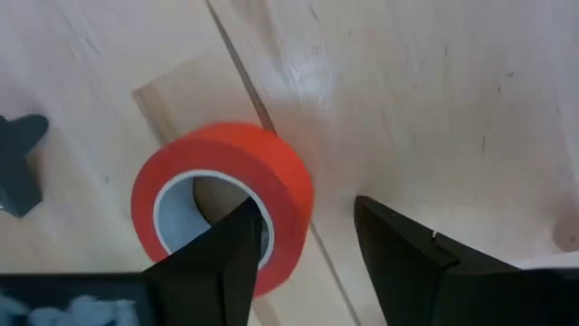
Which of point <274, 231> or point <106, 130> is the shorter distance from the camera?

Point <274, 231>

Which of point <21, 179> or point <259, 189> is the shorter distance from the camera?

Point <259, 189>

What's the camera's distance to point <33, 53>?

11.6cm

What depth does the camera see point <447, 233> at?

12.1cm

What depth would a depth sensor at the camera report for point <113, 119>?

12.1cm

